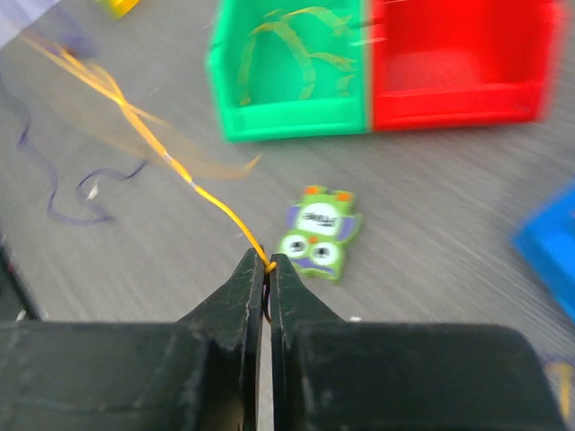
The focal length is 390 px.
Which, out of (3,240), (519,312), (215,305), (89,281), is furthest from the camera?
(3,240)

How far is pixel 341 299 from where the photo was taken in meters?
0.285

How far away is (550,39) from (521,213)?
116 mm

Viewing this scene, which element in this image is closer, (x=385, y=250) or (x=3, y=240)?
(x=385, y=250)

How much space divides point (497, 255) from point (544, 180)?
69 mm

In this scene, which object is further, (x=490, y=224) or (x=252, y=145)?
(x=252, y=145)

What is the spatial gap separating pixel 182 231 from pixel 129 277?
6.0cm

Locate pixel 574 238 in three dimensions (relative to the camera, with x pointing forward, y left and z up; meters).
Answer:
(0.215, -0.156, -0.012)

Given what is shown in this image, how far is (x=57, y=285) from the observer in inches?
13.52

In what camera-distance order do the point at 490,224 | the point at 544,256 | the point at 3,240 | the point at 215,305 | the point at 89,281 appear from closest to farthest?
the point at 215,305, the point at 544,256, the point at 490,224, the point at 89,281, the point at 3,240

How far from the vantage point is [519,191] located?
0.289 m

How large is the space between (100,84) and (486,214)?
1.383 feet

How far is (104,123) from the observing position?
41.3 cm

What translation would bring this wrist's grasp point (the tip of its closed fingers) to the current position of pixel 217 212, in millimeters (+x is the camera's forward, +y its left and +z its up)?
(188, 53, 20)

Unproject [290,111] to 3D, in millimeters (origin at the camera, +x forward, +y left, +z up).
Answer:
(309, -2, 82)

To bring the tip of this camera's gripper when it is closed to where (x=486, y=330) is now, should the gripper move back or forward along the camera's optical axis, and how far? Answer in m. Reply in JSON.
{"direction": "back", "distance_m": 0.114}

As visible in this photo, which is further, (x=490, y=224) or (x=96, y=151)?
(x=96, y=151)

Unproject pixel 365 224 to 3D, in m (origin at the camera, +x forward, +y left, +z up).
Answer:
(0.305, -0.060, -0.007)

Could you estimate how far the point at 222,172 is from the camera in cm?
35.3

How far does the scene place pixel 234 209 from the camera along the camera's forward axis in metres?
0.335

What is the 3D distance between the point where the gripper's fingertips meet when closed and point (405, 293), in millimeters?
162

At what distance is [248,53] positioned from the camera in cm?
36.4

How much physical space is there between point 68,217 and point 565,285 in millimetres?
402

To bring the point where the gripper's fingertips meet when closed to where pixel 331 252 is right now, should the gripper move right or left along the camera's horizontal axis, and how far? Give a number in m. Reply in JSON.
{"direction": "right", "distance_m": 0.039}

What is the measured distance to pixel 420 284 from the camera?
0.911 ft

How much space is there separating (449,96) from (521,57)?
0.061 metres

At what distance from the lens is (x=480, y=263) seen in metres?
0.275
